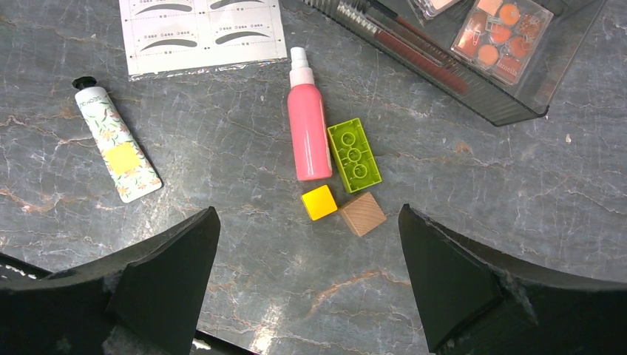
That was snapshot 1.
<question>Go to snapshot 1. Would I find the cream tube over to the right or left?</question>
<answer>left</answer>
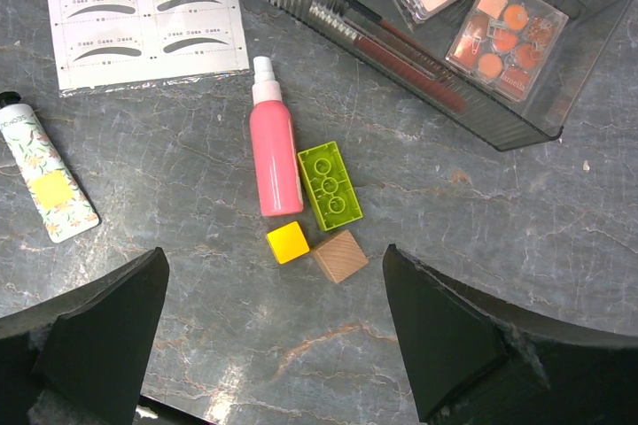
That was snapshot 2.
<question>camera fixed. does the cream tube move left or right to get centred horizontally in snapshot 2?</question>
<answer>right</answer>
